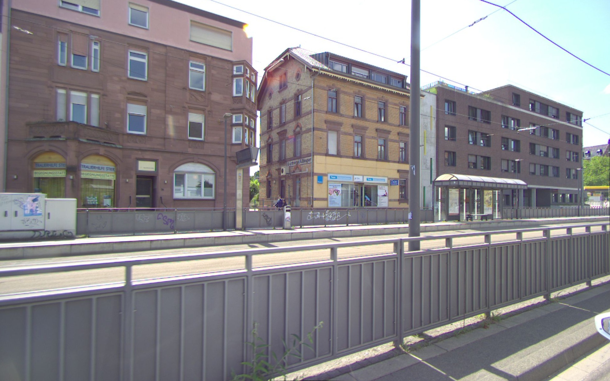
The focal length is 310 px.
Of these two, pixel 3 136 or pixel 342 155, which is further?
pixel 342 155

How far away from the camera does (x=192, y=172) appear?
89.6 feet

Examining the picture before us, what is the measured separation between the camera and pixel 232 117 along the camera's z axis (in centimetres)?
2340

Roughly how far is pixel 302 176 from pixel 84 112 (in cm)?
1653

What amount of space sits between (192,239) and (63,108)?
48.6 feet

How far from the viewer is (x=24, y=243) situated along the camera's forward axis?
27.1 ft

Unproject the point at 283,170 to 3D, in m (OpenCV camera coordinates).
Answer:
(-2.31, -2.08, 30.44)

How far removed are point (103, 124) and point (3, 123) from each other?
4.61 metres

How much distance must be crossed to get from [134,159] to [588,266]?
866 inches

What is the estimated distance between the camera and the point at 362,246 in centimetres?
950

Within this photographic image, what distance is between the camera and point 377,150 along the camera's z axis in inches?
1259

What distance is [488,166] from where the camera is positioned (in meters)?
41.1

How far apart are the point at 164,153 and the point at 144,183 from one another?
3774 millimetres

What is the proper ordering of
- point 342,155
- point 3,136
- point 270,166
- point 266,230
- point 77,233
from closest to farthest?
point 77,233
point 266,230
point 3,136
point 342,155
point 270,166

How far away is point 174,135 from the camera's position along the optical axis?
21322mm

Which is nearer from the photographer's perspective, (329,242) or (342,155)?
(329,242)

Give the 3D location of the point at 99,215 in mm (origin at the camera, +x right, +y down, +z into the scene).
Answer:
(-7321, 762, 11036)

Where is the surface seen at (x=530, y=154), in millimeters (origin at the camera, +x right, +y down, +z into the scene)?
(33833, -5656, 47512)

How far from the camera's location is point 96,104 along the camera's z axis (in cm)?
1919

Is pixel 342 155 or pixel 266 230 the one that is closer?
pixel 266 230

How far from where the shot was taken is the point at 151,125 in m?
20.6

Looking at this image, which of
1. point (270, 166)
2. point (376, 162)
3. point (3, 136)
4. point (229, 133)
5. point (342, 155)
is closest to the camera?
point (3, 136)

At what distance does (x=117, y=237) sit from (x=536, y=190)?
60.2 m
